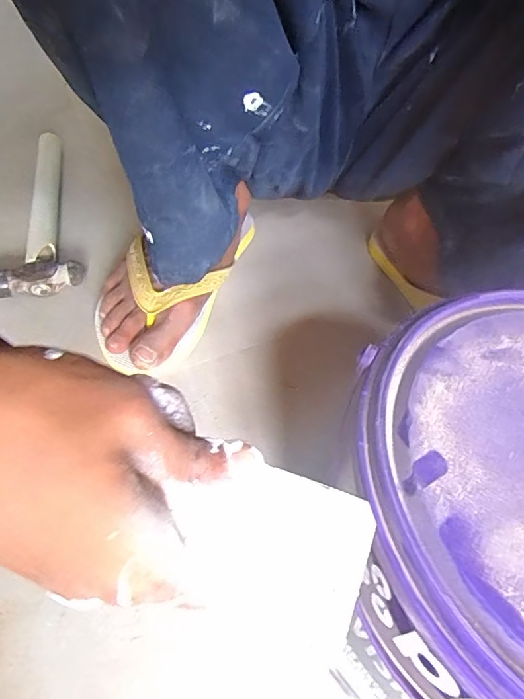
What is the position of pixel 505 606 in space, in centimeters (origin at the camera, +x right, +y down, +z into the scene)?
(7.3, 7.6, 15.3)

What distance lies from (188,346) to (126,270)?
0.290ft

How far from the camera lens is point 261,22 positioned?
16.9 centimetres

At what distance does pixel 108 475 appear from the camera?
0.405ft

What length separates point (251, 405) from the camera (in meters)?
0.40

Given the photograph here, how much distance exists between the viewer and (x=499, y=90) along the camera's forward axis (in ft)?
0.80

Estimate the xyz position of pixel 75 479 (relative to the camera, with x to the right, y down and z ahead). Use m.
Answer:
(-0.047, 0.032, 0.119)

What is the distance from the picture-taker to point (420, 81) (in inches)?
11.58

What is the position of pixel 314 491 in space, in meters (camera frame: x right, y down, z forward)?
(0.018, 0.050, 0.175)

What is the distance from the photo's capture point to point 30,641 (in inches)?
11.34

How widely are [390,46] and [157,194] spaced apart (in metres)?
0.18

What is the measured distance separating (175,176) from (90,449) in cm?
15.3

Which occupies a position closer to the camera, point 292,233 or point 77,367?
point 77,367

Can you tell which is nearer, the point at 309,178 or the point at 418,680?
the point at 418,680

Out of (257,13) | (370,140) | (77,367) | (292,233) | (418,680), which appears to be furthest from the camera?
(292,233)

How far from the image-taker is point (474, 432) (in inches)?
7.41

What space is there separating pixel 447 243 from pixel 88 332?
0.32m

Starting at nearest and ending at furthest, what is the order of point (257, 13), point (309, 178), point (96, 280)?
1. point (257, 13)
2. point (309, 178)
3. point (96, 280)

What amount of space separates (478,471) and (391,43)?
0.26 metres

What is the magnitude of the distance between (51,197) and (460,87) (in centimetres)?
41.5

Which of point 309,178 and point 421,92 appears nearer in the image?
point 421,92

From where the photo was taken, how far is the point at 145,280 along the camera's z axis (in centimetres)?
40.2

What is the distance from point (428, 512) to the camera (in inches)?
6.56
